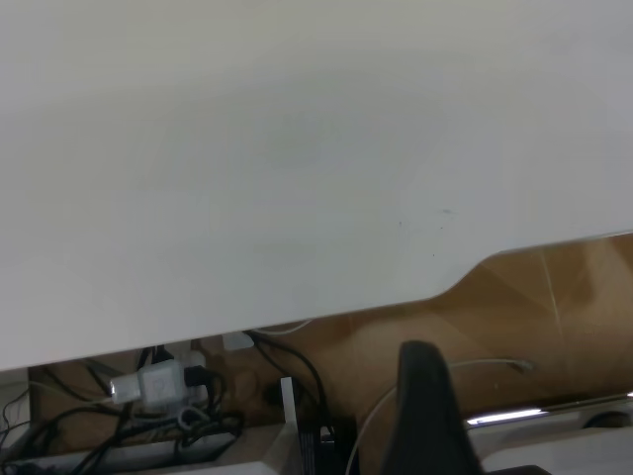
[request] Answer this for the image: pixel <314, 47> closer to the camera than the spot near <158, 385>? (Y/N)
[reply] Y
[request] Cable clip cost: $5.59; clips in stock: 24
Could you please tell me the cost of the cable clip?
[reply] $5.59
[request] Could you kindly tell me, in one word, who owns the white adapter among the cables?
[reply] Unknown
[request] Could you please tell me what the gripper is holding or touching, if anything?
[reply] The gripper doesn't appear to be holding anything.
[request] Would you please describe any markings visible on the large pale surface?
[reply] It is mostly plain, with a few small dark specks or scuffs.
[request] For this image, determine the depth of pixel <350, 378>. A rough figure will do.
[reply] 1.16 m
